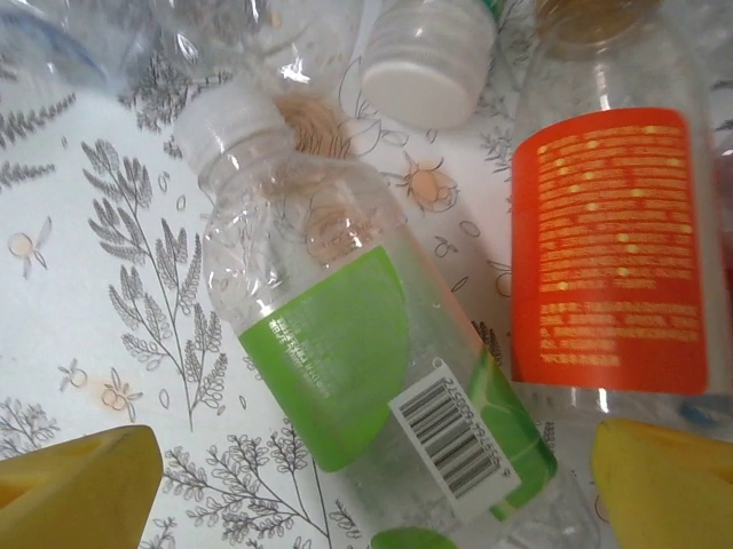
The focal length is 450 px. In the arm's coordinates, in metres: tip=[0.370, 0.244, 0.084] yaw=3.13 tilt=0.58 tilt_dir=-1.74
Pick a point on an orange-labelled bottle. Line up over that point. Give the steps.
Orange-labelled bottle: at (607, 252)
Going straight down, the gripper lands at: (370, 433)
Offset right in the image ≈ 0.062 m
Offset up in the image ≈ 0.043 m
Image right, in the arm's axes = (cos(yaw), sin(yaw)) = (cos(3.13), sin(3.13)) = (-1.000, 0.012)
Image up, in the arm's axes = (-sin(yaw), cos(yaw)) = (-0.012, -1.000)
Move = offset right × image right + offset up × image up = 0.062 × (-1.000, 0.012) + 0.043 × (-0.012, -1.000) = (-0.063, -0.042) m
Target = tip + move = (0.370, 0.244) + (-0.063, -0.042) = (0.307, 0.202) m
Distance to move = √((-0.063)² + (-0.042)²) = 0.076 m
Lined up before the move (within 0.02 m)? 0.076 ≥ 0.02, so no
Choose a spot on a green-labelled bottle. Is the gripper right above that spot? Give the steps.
Green-labelled bottle: at (344, 366)
Going straight down, the gripper lands at: (370, 433)
Offset right in the image ≈ -0.006 m
Offset up in the image ≈ 0.016 m
Image right, in the arm's axes = (cos(yaw), sin(yaw)) = (cos(3.13), sin(3.13)) = (-1.000, 0.012)
Image up, in the arm's axes = (-sin(yaw), cos(yaw)) = (-0.012, -1.000)
Move = offset right × image right + offset up × image up = -0.006 × (-1.000, 0.012) + 0.016 × (-0.012, -1.000) = (0.006, -0.016) m
Target = tip + move = (0.370, 0.244) + (0.006, -0.016) = (0.376, 0.228) m
Distance to move = √(0.006² + (-0.016)²) = 0.017 m
Lined up (within 0.02 m)? 0.017 < 0.02, so yes
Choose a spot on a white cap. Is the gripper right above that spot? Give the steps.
White cap: at (424, 63)
Going straight down, the gripper lands at: (370, 433)
Offset right in the image ≈ 0.020 m
Offset up in the image ≈ 0.103 m
Image right, in the arm's axes = (cos(yaw), sin(yaw)) = (cos(3.13), sin(3.13)) = (-1.000, 0.012)
Image up, in the arm's axes = (-sin(yaw), cos(yaw)) = (-0.012, -1.000)
Move = offset right × image right + offset up × image up = 0.020 × (-1.000, 0.012) + 0.103 × (-0.012, -1.000) = (-0.021, -0.103) m
Target = tip + move = (0.370, 0.244) + (-0.021, -0.103) = (0.349, 0.141) m
Distance to move = √((-0.021)² + (-0.103)²) = 0.105 m
Lined up (within 0.02 m)? 0.105 ≥ 0.02, so no
